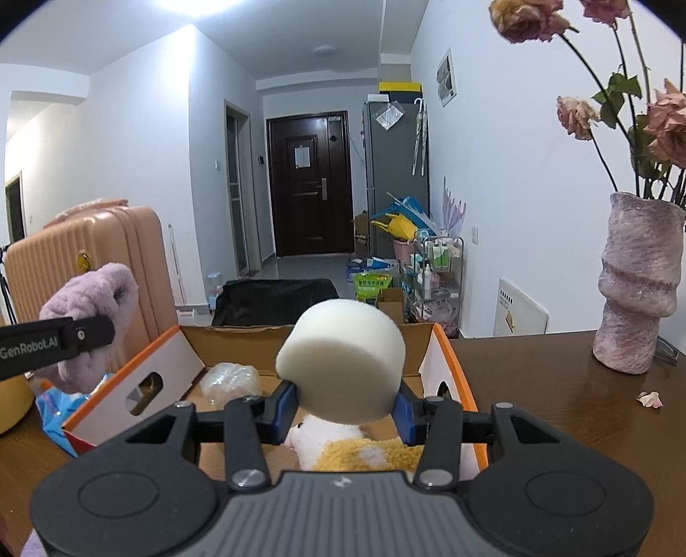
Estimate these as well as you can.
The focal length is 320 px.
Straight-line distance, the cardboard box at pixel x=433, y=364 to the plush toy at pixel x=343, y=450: 6 inches.
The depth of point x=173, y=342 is 14 inches.
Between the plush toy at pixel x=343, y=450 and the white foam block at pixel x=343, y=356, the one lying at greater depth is the plush toy.
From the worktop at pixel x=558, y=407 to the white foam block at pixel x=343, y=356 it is 12 inches.
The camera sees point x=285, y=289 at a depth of 46 inches.
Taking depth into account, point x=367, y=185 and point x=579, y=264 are 90 inches apart.
